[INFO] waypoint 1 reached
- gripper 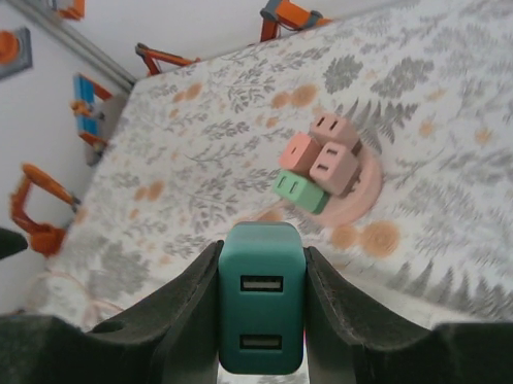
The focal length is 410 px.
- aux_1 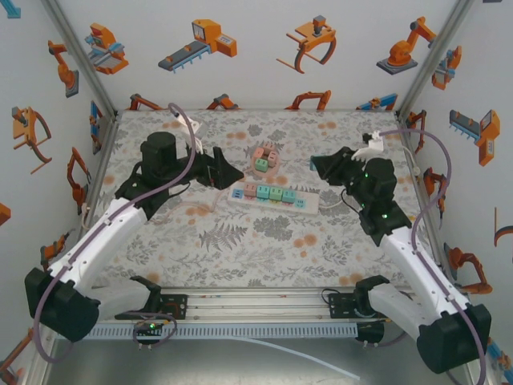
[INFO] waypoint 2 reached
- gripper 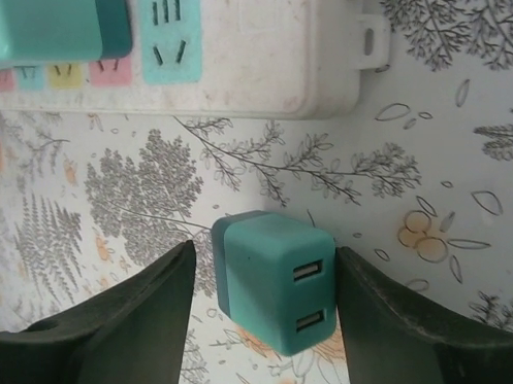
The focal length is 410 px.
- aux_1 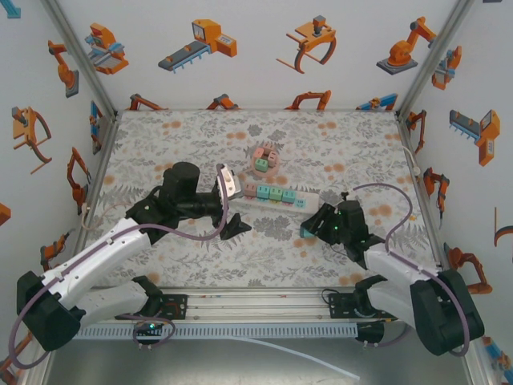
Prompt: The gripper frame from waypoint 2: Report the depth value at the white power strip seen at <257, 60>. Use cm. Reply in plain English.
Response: The depth at the white power strip seen at <257, 60> is 12.1 centimeters.

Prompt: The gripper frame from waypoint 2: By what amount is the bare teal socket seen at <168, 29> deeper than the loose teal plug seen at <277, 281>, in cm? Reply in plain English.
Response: The depth gap between the loose teal plug seen at <277, 281> and the farther bare teal socket seen at <168, 29> is 2.0 centimeters.

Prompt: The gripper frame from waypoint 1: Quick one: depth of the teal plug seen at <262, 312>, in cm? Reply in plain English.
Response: The teal plug seen at <262, 312> appears at a camera distance of 12.0 centimeters.

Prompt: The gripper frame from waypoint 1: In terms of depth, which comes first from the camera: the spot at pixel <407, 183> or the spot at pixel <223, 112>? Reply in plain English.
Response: The nearer to the camera, of the spot at pixel <407, 183> and the spot at pixel <223, 112>, is the spot at pixel <407, 183>.

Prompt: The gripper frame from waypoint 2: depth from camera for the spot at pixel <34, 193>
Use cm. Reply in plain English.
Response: The spot at pixel <34, 193> lies at roughly 34.0 centimeters from the camera.

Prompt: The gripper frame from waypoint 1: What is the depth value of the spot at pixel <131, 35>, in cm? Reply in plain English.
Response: The depth at the spot at pixel <131, 35> is 83.3 centimeters.

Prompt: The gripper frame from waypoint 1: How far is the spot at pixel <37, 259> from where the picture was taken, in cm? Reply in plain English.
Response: Seen from the camera, the spot at pixel <37, 259> lies at a depth of 83.2 centimeters.

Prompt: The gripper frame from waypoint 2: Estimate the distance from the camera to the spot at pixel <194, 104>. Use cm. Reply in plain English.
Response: The depth at the spot at pixel <194, 104> is 14.2 centimeters.

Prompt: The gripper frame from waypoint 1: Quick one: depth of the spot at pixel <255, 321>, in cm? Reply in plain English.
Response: The camera's distance to the spot at pixel <255, 321> comes out to 12.0 centimeters.

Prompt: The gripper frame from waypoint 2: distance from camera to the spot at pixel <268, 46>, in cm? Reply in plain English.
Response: In camera coordinates, the spot at pixel <268, 46> has a depth of 11.7 centimeters.

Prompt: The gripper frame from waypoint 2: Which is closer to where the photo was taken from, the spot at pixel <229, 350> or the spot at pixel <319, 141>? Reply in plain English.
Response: Weighing the spot at pixel <229, 350> against the spot at pixel <319, 141> for camera distance, the nearer is the spot at pixel <319, 141>.

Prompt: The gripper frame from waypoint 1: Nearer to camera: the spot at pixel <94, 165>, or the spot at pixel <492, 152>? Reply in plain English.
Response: In the comparison between the spot at pixel <94, 165> and the spot at pixel <492, 152>, the closer to the camera is the spot at pixel <492, 152>.

